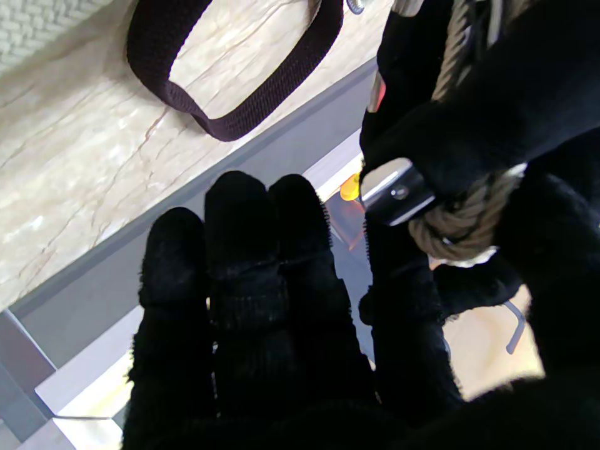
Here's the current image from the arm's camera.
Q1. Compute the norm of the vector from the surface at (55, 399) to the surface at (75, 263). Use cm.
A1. about 13.5 cm

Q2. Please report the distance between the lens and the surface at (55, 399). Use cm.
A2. about 33.8 cm

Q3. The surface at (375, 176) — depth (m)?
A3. about 0.080 m

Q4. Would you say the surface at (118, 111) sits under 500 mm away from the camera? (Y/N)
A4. Y

